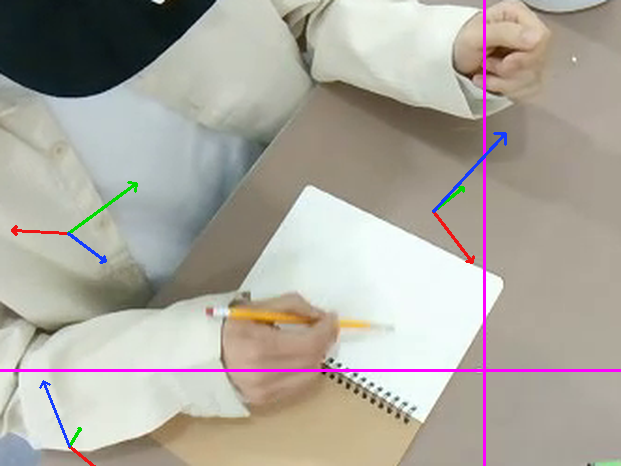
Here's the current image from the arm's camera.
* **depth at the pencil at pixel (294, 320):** 0.530 m
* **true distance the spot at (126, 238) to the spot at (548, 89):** 0.432 m
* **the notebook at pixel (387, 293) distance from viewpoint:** 0.587 m
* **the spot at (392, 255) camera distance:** 0.600 m
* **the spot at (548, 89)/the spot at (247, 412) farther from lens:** the spot at (548, 89)
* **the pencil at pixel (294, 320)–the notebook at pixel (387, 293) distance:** 0.101 m
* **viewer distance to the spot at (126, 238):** 0.626 m
